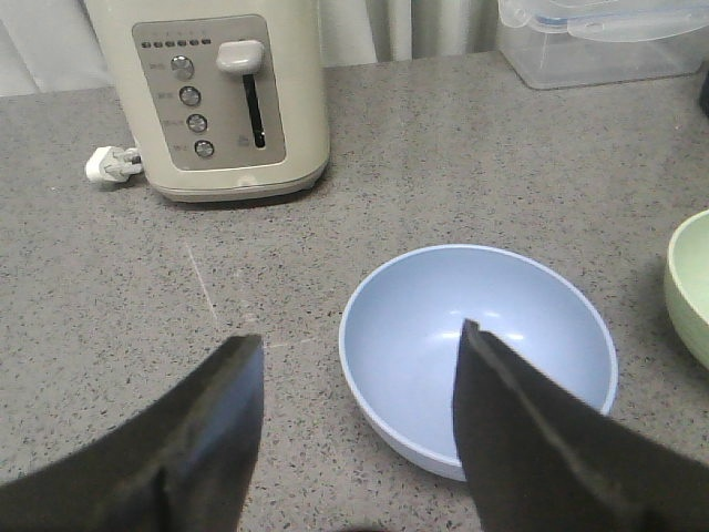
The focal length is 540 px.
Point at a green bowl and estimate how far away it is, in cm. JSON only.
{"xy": [688, 254], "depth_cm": 32.7}
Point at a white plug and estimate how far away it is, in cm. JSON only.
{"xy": [112, 165], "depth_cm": 45.5}
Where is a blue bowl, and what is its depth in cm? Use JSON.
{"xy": [404, 315], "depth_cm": 32.4}
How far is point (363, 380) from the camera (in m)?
0.282
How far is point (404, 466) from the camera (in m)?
0.283
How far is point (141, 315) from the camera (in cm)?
36.4
